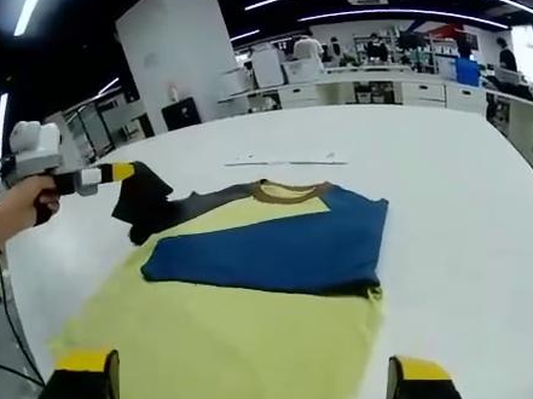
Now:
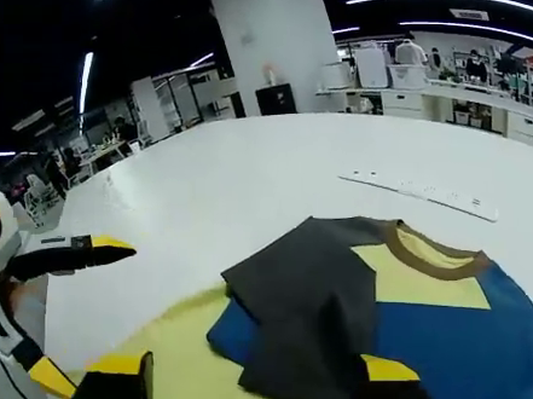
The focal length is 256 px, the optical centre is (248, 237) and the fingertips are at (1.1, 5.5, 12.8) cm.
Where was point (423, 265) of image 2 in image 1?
[278, 200]
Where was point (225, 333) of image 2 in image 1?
[152, 267]
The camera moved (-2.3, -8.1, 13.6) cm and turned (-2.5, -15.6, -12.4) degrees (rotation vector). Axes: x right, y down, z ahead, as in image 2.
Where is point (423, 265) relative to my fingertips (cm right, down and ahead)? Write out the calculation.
In image 1: (278, 200)
Lens distortion: too large to triangulate
Depth by eye ≈ 22.3 cm
Right of the camera ≈ 18.4 cm
Down from the camera ≈ 2.9 cm
From the fingertips = (right, down, depth) - fingertips = (18.4, 2.9, 22.3) - (1.1, 5.5, 12.8) = (17.3, -2.6, 9.5) cm
Would the fingertips close on that exact spot? no
